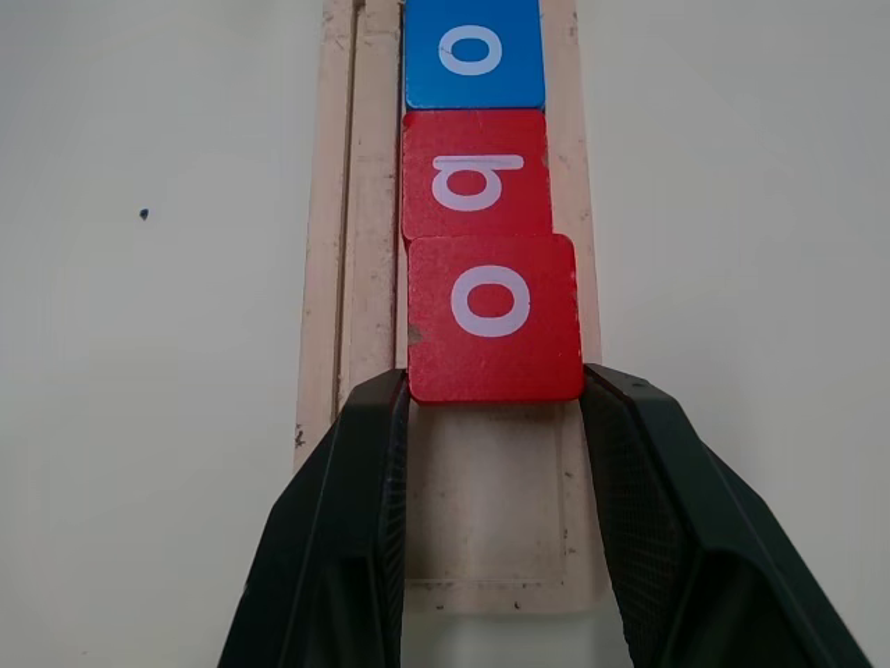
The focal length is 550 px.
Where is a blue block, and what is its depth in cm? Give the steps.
Position in the image: (474, 52)
Edges: (405, 54), (541, 54)
Size in pixels = 541 - 405 = 136 px
Actual size ≈ 2.9 cm
Depth = focal length * actual size / size in pixels = 550 * 2.9 / 136 = 11.7 cm
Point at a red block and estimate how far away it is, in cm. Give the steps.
Position in the image: (492, 302)
Edges: (409, 320), (577, 318)
Size in pixels = sqrt((577 - 409)^2 + (320 - 318)^2) = 168 px
Actual size ≈ 2.8 cm
Depth = focal length * actual size / size in pixels = 550 * 2.8 / 168 = 9.2 cm
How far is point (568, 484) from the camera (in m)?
0.10
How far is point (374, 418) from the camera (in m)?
0.08
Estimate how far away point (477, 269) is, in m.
0.10
